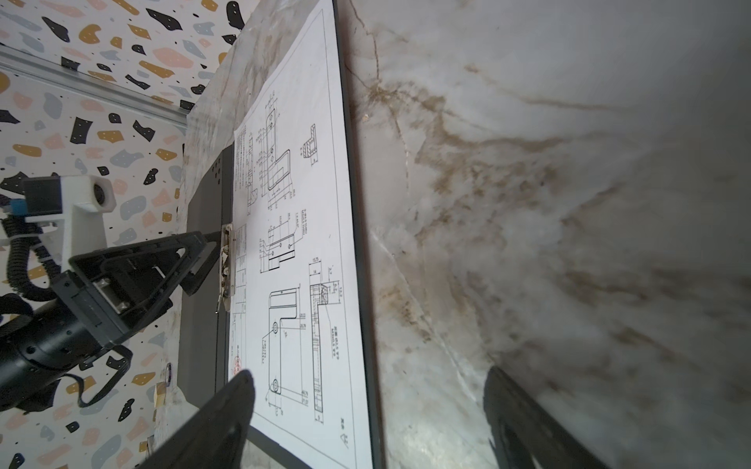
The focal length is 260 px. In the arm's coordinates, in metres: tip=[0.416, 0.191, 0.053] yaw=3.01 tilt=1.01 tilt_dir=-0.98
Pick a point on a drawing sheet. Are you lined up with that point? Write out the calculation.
Drawing sheet: pixel (295, 337)
Going straight down, the gripper lands at: (419, 365)
Error right in the picture ≈ -0.107 m
Error up in the picture ≈ 0.000 m
Picture right, in the arm's axes = (cos(yaw), sin(yaw)) = (cos(3.01), sin(3.01)) = (-0.991, 0.131)
Picture up, in the arm's axes = (-sin(yaw), cos(yaw)) = (-0.131, -0.991)
Move = error right × picture right + error up × picture up = -0.107 × (-0.991, 0.131) + 0.000 × (-0.131, -0.991) = (0.106, -0.014) m
Target = tip + move = (0.416, 0.191) + (0.106, -0.014) = (0.522, 0.177) m
Distance to move = √(0.106² + (-0.014)²) = 0.107 m
Lined up (within 0.02 m)? 0.107 ≥ 0.02, so no
